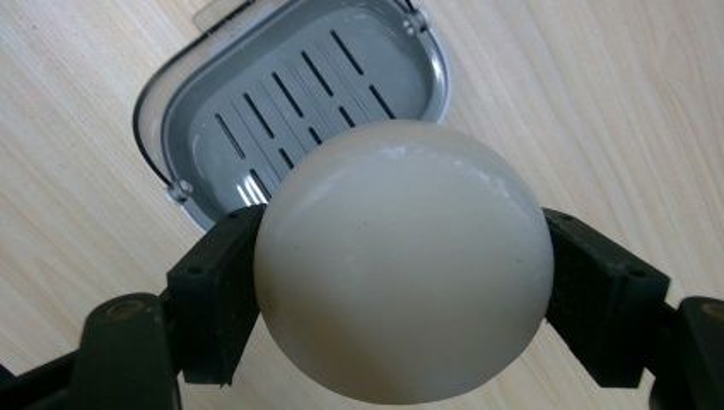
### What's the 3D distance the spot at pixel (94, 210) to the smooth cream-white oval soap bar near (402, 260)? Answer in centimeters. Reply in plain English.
Straight-line distance, the spot at pixel (94, 210) to the smooth cream-white oval soap bar near (402, 260): 20.2 cm.

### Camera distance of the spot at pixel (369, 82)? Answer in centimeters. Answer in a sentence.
The scene depth at the spot at pixel (369, 82) is 18.2 cm.

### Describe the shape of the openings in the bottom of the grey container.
Long, narrow slots

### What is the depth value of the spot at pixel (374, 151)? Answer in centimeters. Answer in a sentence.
The spot at pixel (374, 151) is at a depth of 7.2 cm.

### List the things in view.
A smooth off-white rounded object, two dark gripper fingers, and a grey slotted container on a light wood-grain surface.

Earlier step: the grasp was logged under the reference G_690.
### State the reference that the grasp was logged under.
The grasp was logged under the reference G_690.

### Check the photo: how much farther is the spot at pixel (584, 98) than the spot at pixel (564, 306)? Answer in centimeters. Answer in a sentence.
From the viewpoint, the spot at pixel (584, 98) is farther than the spot at pixel (564, 306) by approximately 13.0 cm.

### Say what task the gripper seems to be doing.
It seems to be moving a held object to or from a container.

